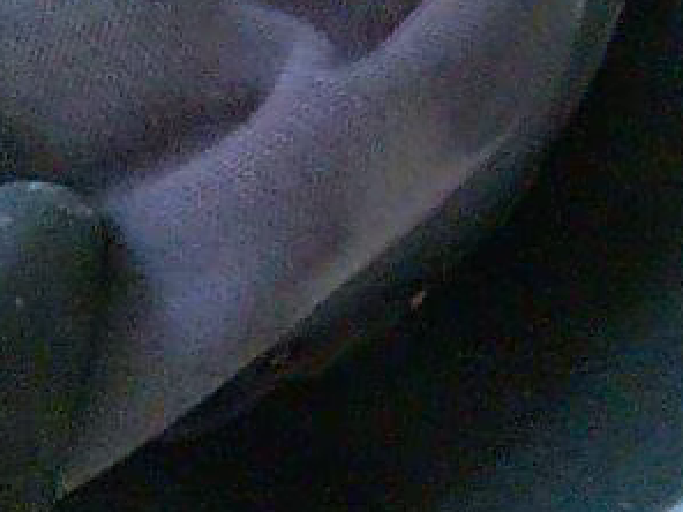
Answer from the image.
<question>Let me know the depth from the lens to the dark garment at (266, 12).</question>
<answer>112 millimetres</answer>
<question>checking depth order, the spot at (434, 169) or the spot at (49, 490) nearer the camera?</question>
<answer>the spot at (49, 490)</answer>
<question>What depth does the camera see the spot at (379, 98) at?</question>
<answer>104 millimetres</answer>
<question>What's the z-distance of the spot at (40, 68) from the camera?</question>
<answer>104 millimetres</answer>
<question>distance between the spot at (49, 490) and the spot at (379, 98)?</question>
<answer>53 millimetres</answer>
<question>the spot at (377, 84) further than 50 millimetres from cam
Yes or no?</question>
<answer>yes</answer>
